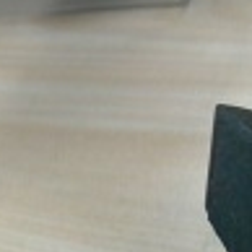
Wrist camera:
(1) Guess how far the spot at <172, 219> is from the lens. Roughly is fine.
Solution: 19 centimetres
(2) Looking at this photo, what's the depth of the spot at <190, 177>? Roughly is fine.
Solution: 20 centimetres
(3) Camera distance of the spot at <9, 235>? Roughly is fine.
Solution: 21 centimetres
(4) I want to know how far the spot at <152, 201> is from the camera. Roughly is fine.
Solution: 20 centimetres
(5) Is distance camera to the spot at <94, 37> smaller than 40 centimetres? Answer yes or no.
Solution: yes
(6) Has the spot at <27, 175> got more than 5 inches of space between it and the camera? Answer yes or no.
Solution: yes
